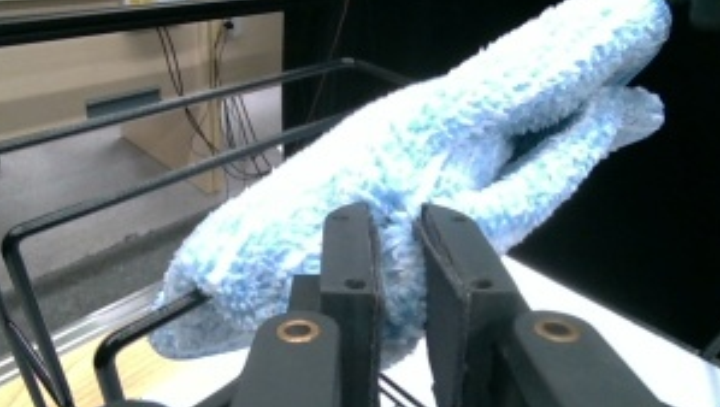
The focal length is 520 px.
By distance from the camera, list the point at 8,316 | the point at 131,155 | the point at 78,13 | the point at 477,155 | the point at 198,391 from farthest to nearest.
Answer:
the point at 131,155
the point at 78,13
the point at 198,391
the point at 8,316
the point at 477,155

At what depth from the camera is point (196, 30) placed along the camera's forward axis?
1.483 meters

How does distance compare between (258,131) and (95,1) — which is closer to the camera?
(95,1)

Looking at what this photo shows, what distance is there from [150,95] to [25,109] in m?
0.331

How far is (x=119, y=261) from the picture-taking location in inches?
56.03

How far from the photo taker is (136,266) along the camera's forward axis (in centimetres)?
141.4

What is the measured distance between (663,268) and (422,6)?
0.813 meters

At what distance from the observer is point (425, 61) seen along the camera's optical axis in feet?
4.503

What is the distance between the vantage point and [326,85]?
4.921 ft

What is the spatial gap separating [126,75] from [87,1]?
22.8 centimetres

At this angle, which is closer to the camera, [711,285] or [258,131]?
[711,285]

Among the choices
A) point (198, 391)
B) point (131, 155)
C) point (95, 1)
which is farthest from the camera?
point (131, 155)

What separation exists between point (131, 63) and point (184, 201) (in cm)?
49.5

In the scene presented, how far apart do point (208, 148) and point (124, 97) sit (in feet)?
1.107

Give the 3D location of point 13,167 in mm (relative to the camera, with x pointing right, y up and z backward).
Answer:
(-1198, 125, -1752)

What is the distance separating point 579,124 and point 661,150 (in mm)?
983

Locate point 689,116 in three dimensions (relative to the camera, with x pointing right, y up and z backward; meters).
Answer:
(0.582, 0.153, -0.947)

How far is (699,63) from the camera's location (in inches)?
35.97

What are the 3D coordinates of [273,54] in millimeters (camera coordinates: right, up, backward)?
(-287, 490, -1722)

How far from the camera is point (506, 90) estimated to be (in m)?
0.138

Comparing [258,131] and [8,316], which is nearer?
[8,316]

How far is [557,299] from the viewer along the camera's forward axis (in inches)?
21.75

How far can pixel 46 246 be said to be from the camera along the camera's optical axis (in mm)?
1435
